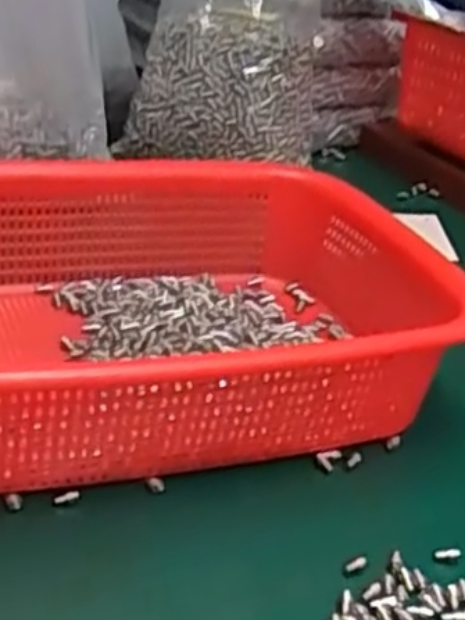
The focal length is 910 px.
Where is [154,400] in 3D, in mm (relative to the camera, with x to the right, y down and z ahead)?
(-30, 35, 354)

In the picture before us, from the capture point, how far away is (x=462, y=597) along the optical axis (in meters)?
0.348

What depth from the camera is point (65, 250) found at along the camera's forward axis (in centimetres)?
51.4

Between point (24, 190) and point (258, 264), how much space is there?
0.491ft

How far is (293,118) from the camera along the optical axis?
2.214 ft

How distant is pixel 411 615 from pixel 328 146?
53.6 cm

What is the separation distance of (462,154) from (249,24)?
20.1 centimetres

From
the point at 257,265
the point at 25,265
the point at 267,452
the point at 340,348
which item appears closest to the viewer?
the point at 340,348

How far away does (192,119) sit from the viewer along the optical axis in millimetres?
668

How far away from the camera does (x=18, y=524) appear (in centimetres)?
36.4

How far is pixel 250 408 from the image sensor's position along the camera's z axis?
0.377m

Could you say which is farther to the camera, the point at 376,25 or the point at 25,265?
the point at 376,25

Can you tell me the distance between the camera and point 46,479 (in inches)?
14.30

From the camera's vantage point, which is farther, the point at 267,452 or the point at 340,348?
the point at 267,452

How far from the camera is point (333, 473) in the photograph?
0.412 meters

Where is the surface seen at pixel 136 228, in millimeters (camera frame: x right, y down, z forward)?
(-55, -47, 527)

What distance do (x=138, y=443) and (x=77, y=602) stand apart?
0.235 ft

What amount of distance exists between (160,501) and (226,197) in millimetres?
217

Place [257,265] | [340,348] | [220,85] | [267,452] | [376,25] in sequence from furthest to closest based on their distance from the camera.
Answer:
1. [376,25]
2. [220,85]
3. [257,265]
4. [267,452]
5. [340,348]

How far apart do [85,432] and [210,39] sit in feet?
1.292

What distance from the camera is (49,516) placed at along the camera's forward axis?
1.213 ft

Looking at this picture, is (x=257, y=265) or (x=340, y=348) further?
(x=257, y=265)

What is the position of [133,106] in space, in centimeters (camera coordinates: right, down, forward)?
(-7.6, -15.6, 69.9)
